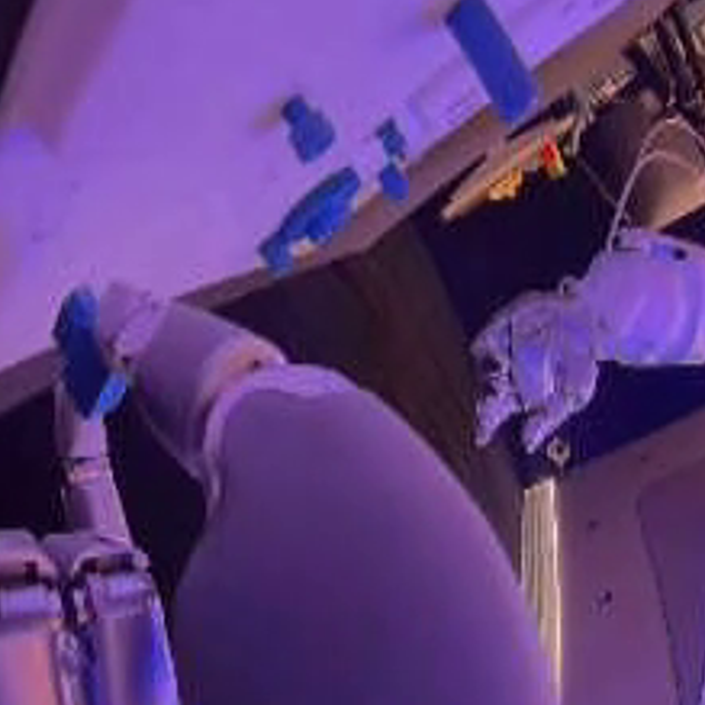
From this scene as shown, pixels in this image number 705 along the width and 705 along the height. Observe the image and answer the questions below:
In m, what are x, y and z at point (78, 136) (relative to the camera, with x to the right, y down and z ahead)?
(-0.057, -0.043, 0.084)

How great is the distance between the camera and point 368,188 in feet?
1.288

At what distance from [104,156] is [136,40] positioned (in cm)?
3.3

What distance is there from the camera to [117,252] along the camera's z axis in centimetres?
15.2

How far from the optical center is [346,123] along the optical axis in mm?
205

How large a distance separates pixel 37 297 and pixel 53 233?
0.037 m

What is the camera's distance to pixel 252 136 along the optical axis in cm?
15.0

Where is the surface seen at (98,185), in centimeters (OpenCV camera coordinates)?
(-6.6, -4.1, 10.4)

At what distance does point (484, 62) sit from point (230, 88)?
0.283 feet

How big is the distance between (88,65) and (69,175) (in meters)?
0.032

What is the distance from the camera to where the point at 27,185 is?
0.270ft

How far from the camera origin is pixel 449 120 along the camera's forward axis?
34.7 cm

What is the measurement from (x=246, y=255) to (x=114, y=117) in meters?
0.219

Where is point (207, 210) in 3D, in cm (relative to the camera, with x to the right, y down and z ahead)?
(-6.0, -5.2, 18.4)

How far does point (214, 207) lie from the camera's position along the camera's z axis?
0.609 ft

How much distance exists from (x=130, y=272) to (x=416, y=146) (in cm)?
27.1

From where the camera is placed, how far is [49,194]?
91mm

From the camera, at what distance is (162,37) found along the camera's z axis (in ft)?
0.254
